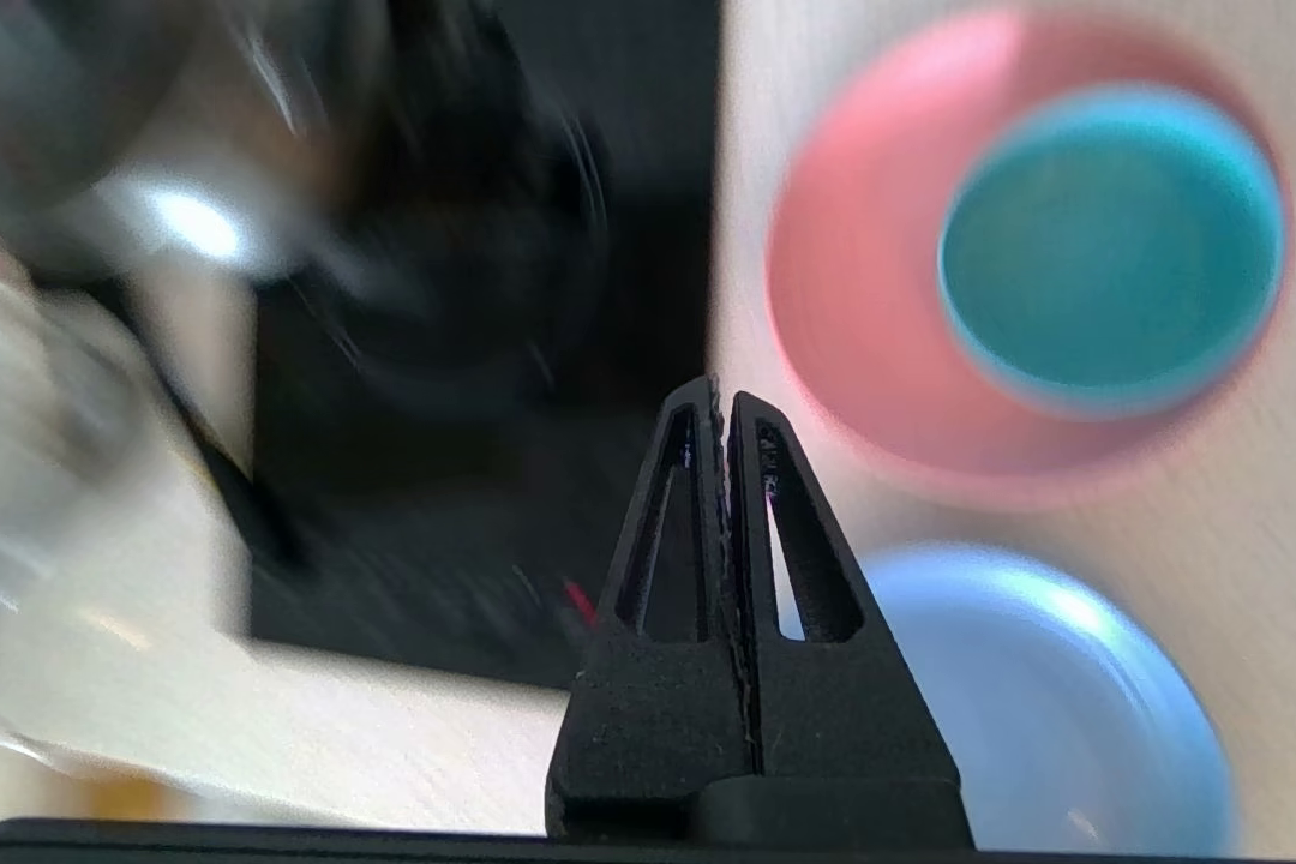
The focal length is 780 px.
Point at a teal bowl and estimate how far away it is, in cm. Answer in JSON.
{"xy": [1114, 232], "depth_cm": 32.8}
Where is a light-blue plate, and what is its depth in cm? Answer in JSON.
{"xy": [1077, 730], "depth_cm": 33.5}
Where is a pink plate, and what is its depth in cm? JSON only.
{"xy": [981, 451], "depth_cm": 33.7}
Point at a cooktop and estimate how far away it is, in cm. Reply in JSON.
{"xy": [469, 373], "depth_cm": 43.8}
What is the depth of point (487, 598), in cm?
43.2
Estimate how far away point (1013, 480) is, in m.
0.325
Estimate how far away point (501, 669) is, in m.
0.430
